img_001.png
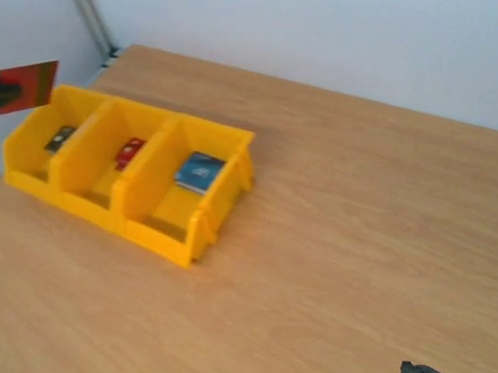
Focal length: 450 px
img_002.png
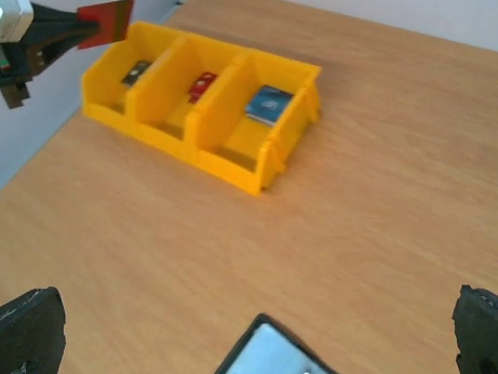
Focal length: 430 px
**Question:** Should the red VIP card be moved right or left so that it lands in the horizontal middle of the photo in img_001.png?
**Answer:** right

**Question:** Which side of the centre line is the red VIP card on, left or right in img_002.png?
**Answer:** left

